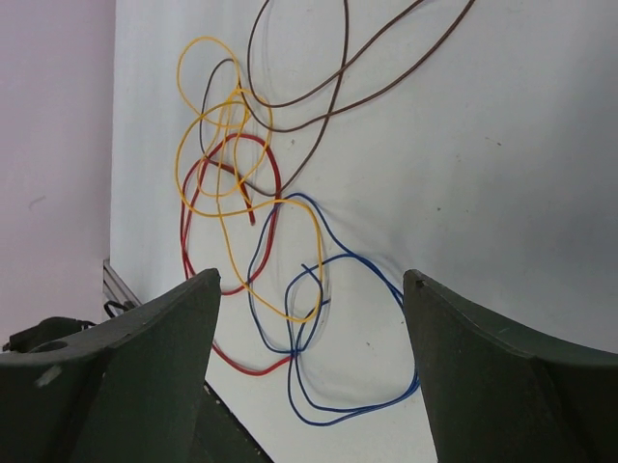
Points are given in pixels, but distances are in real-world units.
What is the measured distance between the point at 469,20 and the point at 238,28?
0.23m

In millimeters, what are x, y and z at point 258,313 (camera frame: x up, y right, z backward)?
(-64, -45, -306)

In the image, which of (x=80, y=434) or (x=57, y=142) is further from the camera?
(x=57, y=142)

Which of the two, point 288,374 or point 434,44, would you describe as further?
point 288,374

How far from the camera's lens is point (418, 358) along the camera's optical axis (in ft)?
0.42

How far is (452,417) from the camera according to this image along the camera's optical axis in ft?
0.32

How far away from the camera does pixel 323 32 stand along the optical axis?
0.24 meters

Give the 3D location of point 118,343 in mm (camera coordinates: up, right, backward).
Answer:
(-22, -39, -76)

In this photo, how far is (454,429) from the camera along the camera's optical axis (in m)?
0.10

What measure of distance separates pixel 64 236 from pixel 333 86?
0.71 meters

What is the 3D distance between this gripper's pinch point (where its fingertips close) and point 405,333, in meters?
0.07

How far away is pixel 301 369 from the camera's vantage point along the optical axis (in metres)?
0.26

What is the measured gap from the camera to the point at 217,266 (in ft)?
1.19

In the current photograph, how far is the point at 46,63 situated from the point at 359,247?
72.9 centimetres

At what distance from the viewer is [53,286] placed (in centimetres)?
73.4

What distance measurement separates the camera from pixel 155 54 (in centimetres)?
49.7

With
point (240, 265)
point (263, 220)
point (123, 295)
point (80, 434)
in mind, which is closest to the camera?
point (80, 434)

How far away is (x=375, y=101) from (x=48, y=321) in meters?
0.49

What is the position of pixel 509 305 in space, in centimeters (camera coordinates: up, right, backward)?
(-2.9, 8.0, -15.4)

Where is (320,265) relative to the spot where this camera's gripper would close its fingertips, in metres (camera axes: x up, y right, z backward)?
(-0.004, 0.006, -0.093)

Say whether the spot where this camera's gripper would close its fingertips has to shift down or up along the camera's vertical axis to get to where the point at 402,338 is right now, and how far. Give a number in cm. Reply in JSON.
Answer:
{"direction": "down", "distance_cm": 3.7}

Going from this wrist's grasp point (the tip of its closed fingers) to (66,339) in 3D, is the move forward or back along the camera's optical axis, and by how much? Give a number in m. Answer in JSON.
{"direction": "back", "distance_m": 0.071}

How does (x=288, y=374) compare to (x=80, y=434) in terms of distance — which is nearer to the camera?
(x=80, y=434)

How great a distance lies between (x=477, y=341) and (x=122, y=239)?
2.262ft

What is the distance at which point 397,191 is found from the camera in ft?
0.65

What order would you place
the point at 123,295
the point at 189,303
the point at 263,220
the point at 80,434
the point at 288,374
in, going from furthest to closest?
the point at 123,295 > the point at 263,220 > the point at 288,374 > the point at 189,303 > the point at 80,434

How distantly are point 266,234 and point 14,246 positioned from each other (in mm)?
639
